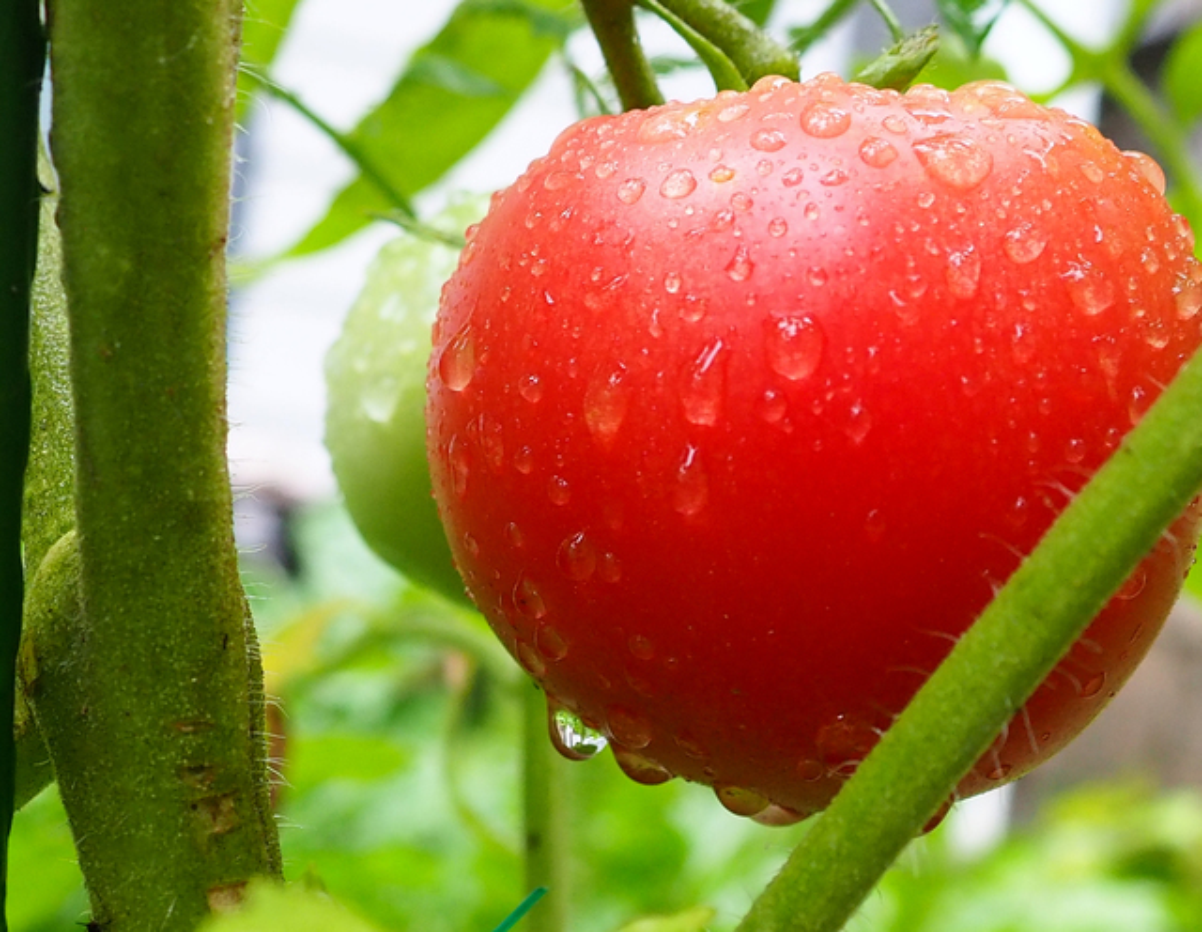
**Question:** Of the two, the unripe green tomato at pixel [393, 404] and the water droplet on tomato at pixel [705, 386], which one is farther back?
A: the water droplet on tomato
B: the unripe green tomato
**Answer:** B

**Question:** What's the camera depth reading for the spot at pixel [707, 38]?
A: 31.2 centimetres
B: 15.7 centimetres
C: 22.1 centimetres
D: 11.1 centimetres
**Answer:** C

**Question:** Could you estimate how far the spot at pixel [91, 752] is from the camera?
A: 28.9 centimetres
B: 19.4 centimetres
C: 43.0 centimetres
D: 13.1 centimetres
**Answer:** B

